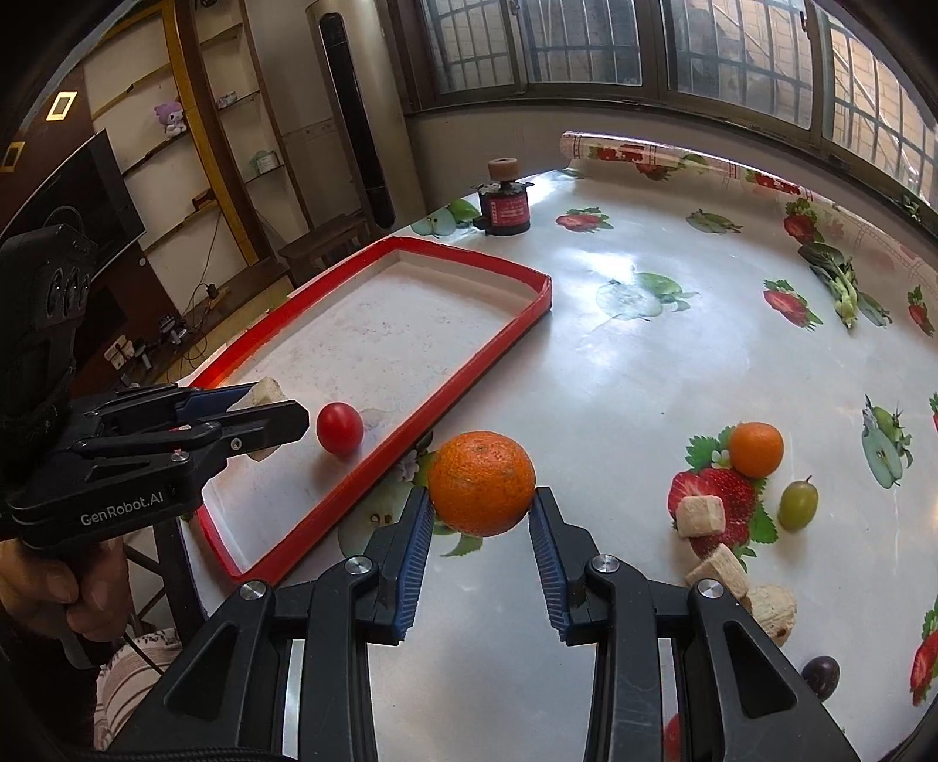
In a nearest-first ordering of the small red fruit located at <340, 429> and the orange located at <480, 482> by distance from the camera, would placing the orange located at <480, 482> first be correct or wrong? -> correct
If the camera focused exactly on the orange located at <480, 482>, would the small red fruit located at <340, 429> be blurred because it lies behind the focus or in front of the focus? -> behind the focus
